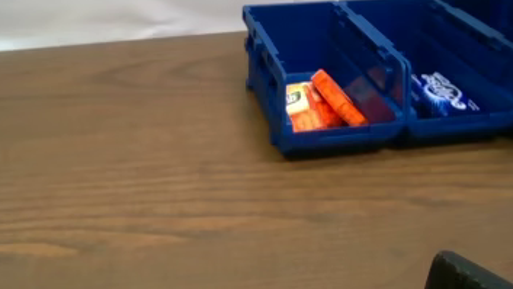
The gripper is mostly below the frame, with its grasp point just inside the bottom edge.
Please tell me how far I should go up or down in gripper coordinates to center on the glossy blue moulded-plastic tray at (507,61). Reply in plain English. Move the gripper 65 mm down.
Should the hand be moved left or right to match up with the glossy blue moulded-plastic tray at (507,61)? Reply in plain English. Confirmed: right.
